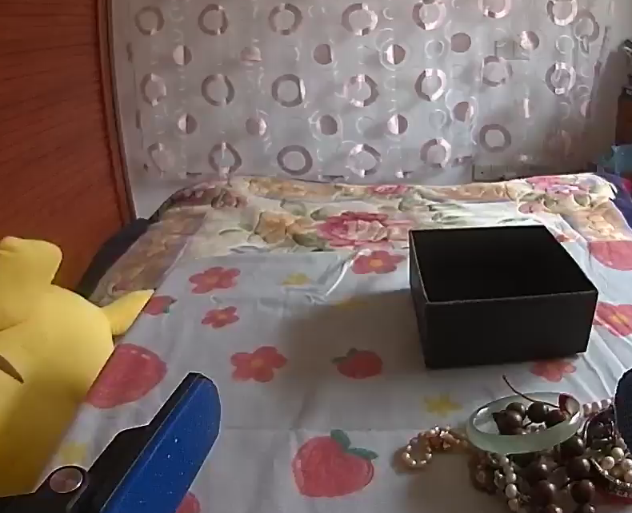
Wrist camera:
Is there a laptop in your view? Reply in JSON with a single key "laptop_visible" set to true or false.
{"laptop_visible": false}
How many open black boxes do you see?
There is one open black box.
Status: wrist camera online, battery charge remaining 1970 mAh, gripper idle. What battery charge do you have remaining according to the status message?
The remaining battery charge is 1970 mAh.
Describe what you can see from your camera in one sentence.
A bed with floral and strawberry-print covers holds an open black box and a pile of beaded jewelry, with a yellow plush toy on the left and a blue and black gripper jaw at the lower left.
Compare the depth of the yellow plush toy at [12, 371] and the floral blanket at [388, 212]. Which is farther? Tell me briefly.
It's the floral blanket.
